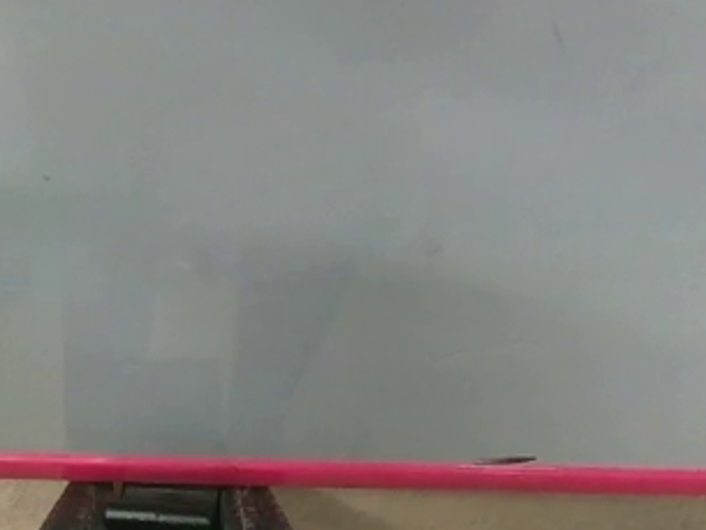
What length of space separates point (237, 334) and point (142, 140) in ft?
0.11

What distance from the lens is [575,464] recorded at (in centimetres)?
15.8

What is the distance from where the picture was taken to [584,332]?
6.24 inches

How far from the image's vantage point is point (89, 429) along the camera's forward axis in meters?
0.15

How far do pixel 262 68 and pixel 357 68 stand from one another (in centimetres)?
1.4

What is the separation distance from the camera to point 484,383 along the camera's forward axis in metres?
0.16

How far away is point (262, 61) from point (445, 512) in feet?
0.24

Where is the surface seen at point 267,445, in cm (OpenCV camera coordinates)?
(-1.4, 2.8, 15.6)

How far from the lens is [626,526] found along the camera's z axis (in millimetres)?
154

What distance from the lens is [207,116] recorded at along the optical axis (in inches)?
6.08

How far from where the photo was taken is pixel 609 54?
0.16 meters

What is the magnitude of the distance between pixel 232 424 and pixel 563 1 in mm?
79

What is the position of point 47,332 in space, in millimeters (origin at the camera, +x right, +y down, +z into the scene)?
(-48, 10, 154)

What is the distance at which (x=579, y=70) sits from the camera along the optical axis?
15.8 cm

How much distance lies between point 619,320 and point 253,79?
65 millimetres

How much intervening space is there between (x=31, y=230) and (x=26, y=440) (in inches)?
1.32

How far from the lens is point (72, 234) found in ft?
0.50

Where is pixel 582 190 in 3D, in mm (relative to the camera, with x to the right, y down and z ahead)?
(33, -10, 158)
